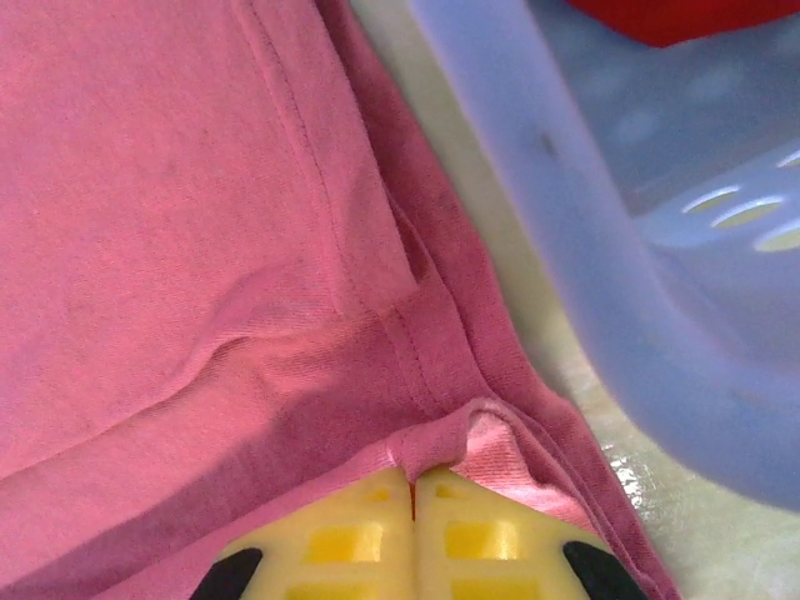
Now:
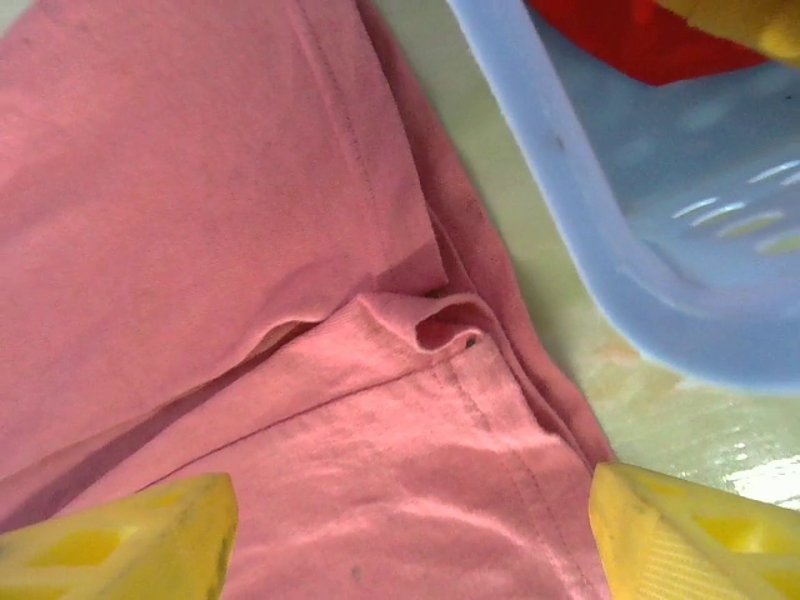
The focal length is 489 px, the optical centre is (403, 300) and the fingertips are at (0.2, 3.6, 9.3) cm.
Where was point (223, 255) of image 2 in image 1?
[164, 261]
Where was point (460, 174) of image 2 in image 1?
[429, 160]
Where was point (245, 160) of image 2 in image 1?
[179, 151]
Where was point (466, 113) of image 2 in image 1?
[433, 86]
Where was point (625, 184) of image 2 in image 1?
[626, 169]
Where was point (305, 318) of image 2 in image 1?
[256, 333]
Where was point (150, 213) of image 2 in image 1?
[78, 214]
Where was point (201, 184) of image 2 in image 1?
[132, 179]
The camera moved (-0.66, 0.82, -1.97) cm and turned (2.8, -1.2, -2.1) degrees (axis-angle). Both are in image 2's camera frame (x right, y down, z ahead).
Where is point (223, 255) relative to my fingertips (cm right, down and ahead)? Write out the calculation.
Same point in image 1: (164, 261)
Lens distortion: small
Without the rotation = (164, 261) rotated by (-2.8, 1.2, 2.1) degrees = (178, 277)
Parallax in x = 178 - 223 = -45 px
Pixels from centre = 178 - 403 = -225 px
Depth = (focal length * move right - pixels from centre * move ahead) / parallax = (489 * (-0.66) - (-225) * (-1.97)) / (-45) = (-322.74 - 443.25) / (-45) = -765.99 / (-45) = 17.0 cm
Right of the camera = (x - centre x) * depth / focal length = (223 - 403) * 17.0 / 489 = -6.3 cm
Down from the camera = (y - centre y) * depth / focal length = (255 - 300) * 17.0 / 489 = -1.6 cm
From the fingertips = (right, down, depth) - fingertips = (-6.3, -1.6, 17.0) - (0.2, 3.6, 9.3) = (-6.5, -5.2, 7.7) cm
Between the fingers? no
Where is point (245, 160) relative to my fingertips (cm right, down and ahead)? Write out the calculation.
Same point in image 1: (179, 151)
Lens distortion: small
Without the rotation = (179, 151) rotated by (-2.8, 1.2, 2.1) degrees = (199, 170)
Parallax in x = 199 - 245 = -46 px
Pixels from centre = 199 - 403 = -204 px
Depth = (focal length * move right - pixels from centre * move ahead) / parallax = (489 * (-0.66) - (-204) * (-1.97)) / (-46) = (-322.74 - 401.88) / (-46) = -724.62 / (-46) = 15.8 cm
Right of the camera = (x - centre x) * depth / focal length = (245 - 403) * 15.8 / 489 = -5.1 cm
Down from the camera = (y - centre y) * depth / focal length = (160 - 300) * 15.8 / 489 = -4.5 cm
From the fingertips = (right, down, depth) - fingertips = (-5.1, -4.5, 15.8) - (0.2, 3.6, 9.3) = (-5.3, -8.1, 6.5) cm
Between the fingers? no
